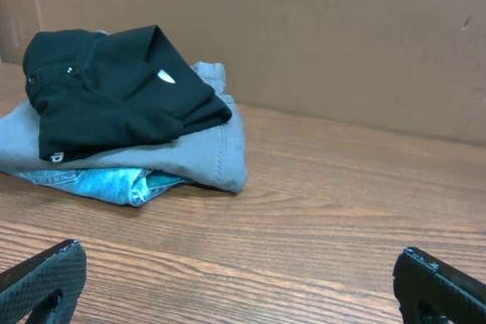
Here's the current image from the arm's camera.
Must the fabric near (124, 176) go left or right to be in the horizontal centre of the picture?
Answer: right
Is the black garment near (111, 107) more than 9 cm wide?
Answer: yes
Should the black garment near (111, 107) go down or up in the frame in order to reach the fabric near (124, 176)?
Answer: down
